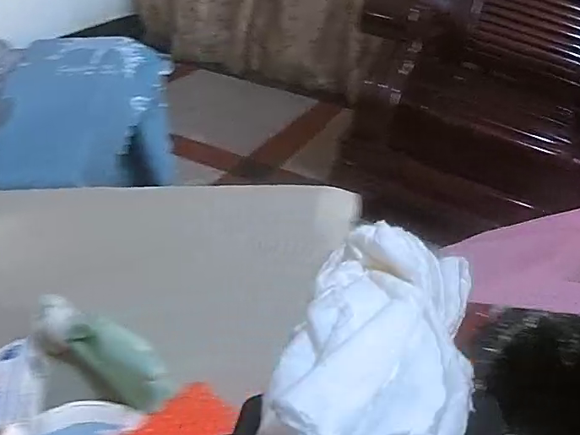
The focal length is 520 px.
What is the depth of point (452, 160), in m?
1.251
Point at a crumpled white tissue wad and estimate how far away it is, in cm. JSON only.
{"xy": [381, 361], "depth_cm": 8.7}
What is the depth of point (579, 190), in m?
1.180
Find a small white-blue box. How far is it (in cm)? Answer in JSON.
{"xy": [1, 394], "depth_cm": 22.8}
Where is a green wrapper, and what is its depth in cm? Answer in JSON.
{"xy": [115, 348], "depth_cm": 28.9}
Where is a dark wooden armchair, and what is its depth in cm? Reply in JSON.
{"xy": [520, 65], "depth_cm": 161.7}
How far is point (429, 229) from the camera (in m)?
1.402
